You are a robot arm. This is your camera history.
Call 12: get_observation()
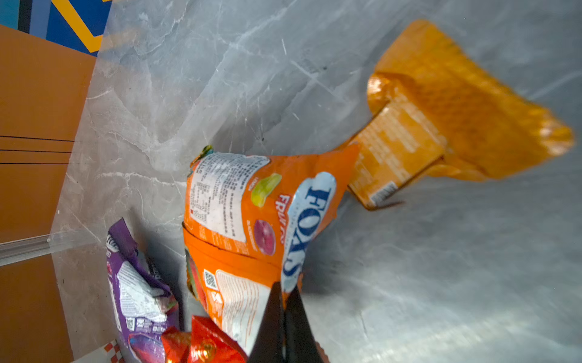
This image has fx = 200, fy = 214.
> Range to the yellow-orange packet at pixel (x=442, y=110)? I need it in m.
0.084
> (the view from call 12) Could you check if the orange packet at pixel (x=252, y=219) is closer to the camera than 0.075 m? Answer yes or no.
no
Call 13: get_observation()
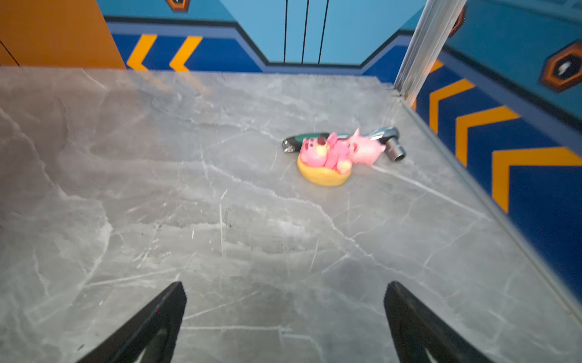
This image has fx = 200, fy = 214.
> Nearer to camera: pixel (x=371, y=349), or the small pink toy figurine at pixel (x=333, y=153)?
pixel (x=371, y=349)
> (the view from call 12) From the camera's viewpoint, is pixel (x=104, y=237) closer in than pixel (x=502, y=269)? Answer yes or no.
no
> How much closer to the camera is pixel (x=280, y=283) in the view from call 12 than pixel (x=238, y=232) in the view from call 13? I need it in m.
0.098
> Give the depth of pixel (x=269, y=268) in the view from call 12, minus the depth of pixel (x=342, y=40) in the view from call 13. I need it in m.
-0.306
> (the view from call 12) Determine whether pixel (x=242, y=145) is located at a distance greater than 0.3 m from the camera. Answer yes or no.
no
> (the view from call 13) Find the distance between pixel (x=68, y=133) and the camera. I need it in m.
0.266
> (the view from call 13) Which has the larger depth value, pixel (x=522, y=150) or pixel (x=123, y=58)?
pixel (x=123, y=58)
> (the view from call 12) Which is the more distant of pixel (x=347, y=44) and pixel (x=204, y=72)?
pixel (x=204, y=72)
